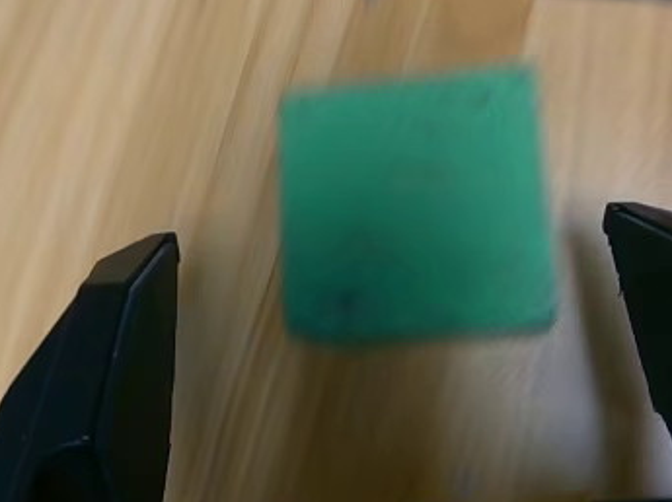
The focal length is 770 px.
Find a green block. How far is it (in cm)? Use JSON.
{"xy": [413, 191], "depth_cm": 12.2}
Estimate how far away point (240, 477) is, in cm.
15.2
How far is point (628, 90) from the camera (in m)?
0.153
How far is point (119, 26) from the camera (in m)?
0.184
